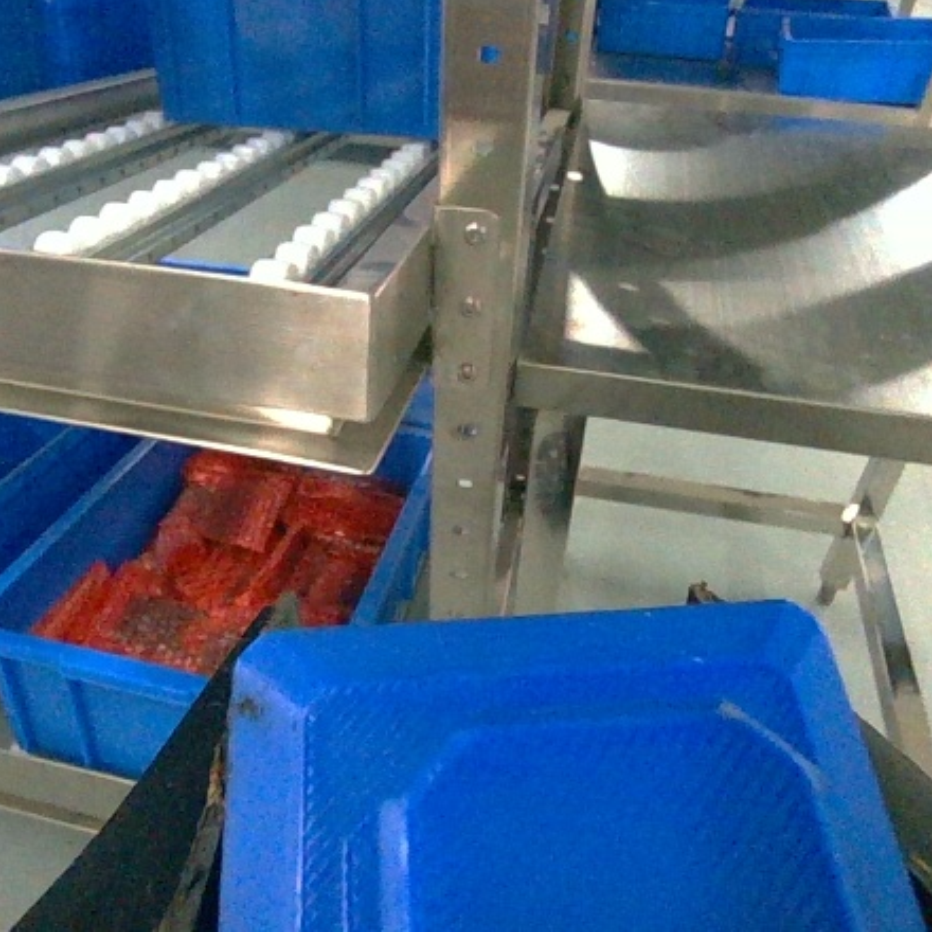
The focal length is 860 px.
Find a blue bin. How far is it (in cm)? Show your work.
Position in the image: (651, 772)
Opposite edges: (229, 766), (869, 766)
Span in the image = 869 − 229 = 640 px
Physical span ≈ 4.7 cm
Depth = focal length × physical span / span in the image = 860 × 4.7 / 640 = 6.3 cm
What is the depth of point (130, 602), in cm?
88.5
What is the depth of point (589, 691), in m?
0.065
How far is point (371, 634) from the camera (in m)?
0.069
